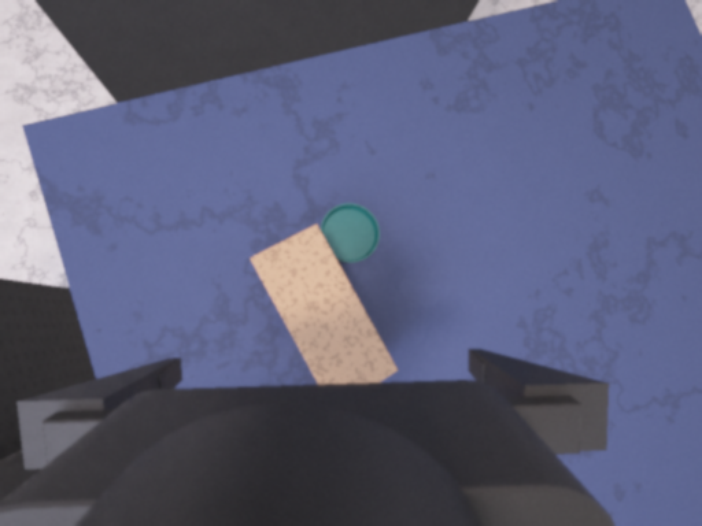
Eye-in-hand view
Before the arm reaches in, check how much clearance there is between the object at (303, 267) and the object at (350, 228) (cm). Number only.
0.6
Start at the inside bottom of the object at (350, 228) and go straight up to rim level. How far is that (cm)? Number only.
0.9
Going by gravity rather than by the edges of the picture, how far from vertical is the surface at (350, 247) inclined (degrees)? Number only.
90
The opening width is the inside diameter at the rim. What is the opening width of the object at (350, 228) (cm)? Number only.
5.4
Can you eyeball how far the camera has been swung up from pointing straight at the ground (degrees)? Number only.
12
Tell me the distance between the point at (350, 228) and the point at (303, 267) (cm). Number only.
9.9
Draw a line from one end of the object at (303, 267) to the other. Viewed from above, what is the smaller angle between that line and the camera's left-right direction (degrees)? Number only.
61
